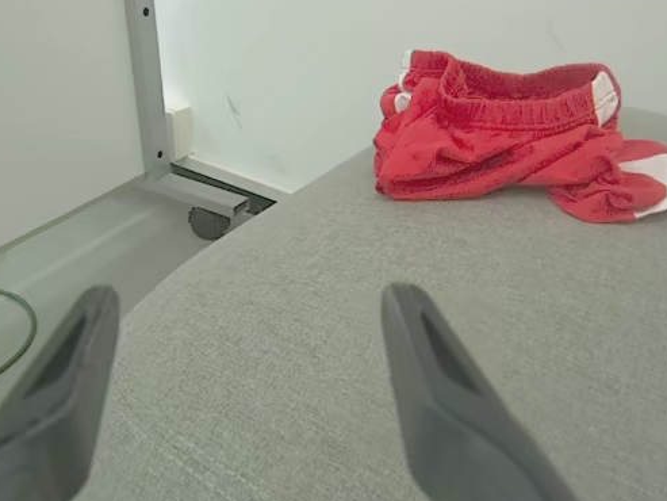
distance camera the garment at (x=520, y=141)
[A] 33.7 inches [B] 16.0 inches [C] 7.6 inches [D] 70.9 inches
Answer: B
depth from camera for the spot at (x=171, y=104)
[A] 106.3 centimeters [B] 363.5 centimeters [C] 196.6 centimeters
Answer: A
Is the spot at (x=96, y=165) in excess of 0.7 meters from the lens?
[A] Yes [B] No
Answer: A
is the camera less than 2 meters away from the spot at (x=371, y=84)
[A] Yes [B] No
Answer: A
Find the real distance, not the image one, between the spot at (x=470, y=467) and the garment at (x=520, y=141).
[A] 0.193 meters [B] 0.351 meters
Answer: B
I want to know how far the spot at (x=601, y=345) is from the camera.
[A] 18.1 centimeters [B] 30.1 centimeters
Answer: B
